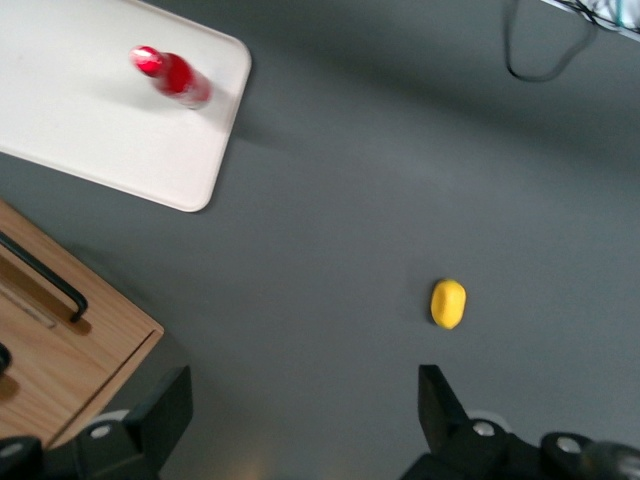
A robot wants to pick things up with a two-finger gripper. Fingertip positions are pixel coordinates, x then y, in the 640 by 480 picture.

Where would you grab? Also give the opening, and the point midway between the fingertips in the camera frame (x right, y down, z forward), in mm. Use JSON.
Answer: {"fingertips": [[423, 300], [466, 308]], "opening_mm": 78, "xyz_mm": [202, 108, 648]}

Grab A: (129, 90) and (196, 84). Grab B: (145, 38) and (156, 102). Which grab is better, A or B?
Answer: B

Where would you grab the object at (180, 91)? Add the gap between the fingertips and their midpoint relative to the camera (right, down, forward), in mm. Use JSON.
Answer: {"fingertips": [[158, 37], [167, 101]], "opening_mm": 70, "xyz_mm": [-186, -196, 439]}

